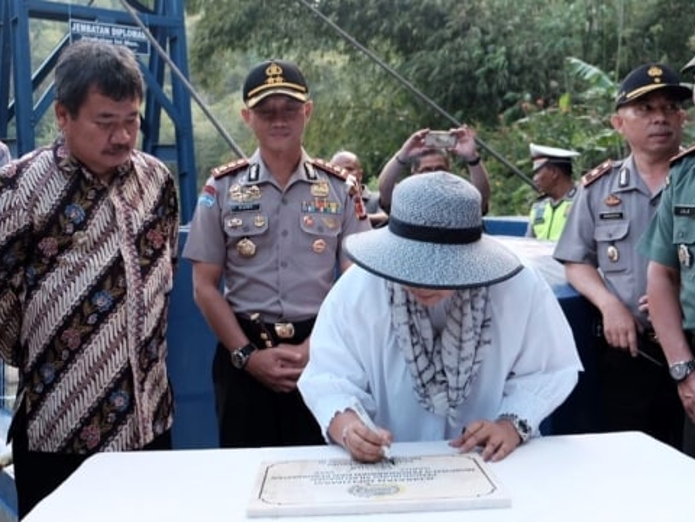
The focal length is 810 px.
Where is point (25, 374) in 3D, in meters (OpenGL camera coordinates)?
(-0.76, -0.27, -1.90)

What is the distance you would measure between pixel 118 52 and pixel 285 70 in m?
0.78

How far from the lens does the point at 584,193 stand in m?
2.77

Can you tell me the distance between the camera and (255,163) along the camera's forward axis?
8.72ft

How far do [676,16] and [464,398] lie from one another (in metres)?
9.78

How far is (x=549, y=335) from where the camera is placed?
1.82m

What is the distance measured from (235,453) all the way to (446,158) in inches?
85.0

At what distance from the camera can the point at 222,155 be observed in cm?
1594

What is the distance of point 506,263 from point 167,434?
38.8 inches

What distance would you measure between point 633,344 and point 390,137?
10.7m

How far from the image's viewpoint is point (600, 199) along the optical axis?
274cm

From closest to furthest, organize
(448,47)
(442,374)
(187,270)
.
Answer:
(442,374)
(187,270)
(448,47)

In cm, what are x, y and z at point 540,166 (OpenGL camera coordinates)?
(121, 59, -509)

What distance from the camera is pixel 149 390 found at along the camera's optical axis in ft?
6.42

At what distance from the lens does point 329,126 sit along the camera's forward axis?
13.7 m

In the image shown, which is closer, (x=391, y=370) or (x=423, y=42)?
(x=391, y=370)

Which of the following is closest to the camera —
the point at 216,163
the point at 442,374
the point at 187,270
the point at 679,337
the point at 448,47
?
the point at 442,374

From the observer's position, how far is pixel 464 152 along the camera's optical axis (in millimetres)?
3435

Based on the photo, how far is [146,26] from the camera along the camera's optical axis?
4.66 meters

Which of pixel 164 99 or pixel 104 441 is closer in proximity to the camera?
pixel 104 441

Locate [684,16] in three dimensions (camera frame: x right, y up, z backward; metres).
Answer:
(4.19, 3.03, -10.12)

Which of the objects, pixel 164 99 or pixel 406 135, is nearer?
pixel 164 99

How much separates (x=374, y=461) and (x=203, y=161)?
14.5m
